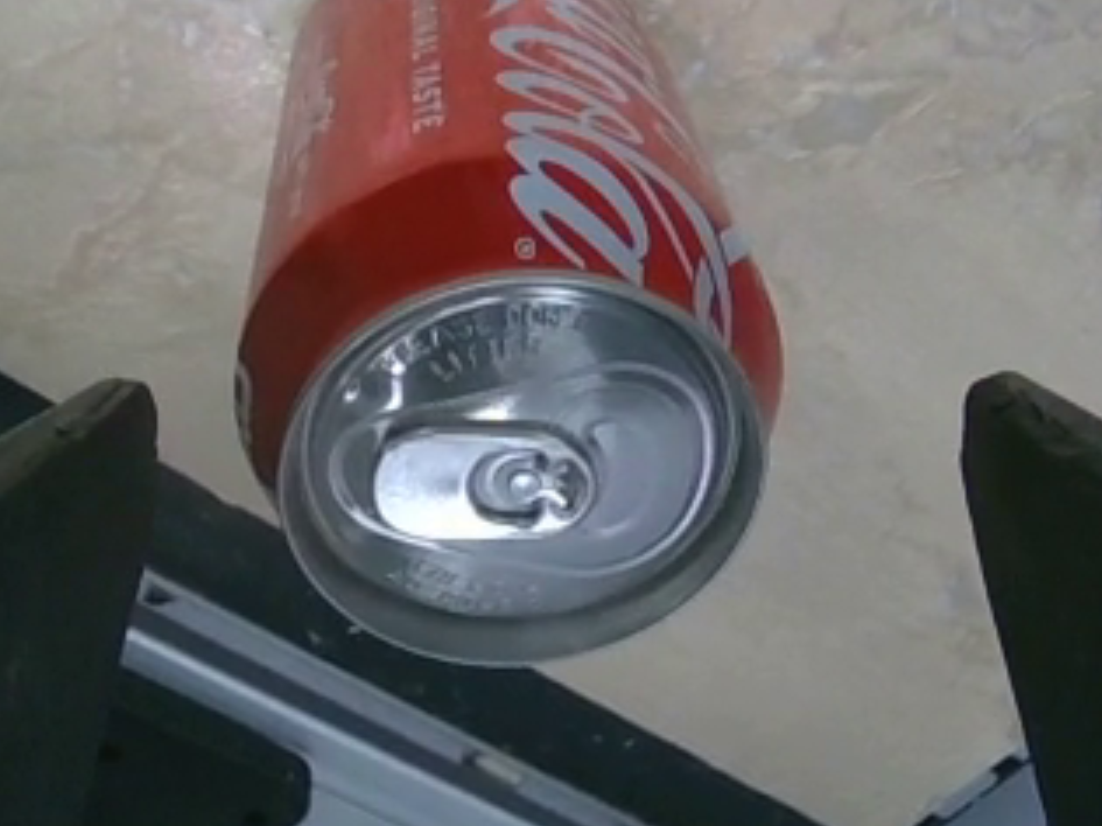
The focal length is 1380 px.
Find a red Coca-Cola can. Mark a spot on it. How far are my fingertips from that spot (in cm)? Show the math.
Where the fingertips would meet: pixel (558, 399), depth ≈ 15.0 cm
Red Coca-Cola can: pixel (512, 330), depth ≈ 14.0 cm
Forward = object depth - fingertip depth = 14.0 - 15.0 = -1.0 cm
Right of the fingertips ≈ -0.5 cm
Down from the fingertips ≈ -0.8 cm
Distance = √(forward² + right² + down²) = √((-1.0)² + (-0.5)² + (-0.8)²) = 1.4 cm
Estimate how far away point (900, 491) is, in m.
0.31
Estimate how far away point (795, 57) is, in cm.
25.5
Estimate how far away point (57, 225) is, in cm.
25.5
